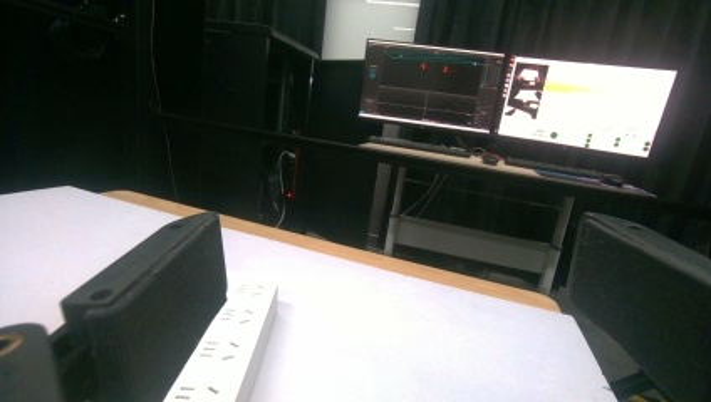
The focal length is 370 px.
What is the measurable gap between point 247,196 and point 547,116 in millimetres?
1436

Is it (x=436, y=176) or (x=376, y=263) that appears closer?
(x=376, y=263)

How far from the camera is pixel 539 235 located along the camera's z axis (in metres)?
2.047

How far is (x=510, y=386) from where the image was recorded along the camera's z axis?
0.295 m

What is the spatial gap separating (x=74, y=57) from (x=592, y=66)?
1994mm

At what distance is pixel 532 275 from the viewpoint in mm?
2137

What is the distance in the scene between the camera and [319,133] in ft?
7.720

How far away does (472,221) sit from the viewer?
215.8 centimetres

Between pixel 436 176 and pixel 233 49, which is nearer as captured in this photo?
pixel 233 49

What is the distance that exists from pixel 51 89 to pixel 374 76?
127.7cm

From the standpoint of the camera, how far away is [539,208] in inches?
79.92

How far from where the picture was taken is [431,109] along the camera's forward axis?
5.785 feet

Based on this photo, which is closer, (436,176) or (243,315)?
(243,315)

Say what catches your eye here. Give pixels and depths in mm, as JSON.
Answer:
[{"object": "strip", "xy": [228, 352], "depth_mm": 244}]

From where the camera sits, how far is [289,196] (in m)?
2.328

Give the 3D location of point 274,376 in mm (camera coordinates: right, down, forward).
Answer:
(-60, 129, 268)

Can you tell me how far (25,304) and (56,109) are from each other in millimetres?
1258

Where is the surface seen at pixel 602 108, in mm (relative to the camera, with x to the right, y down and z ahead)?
(1054, -394, 1538)
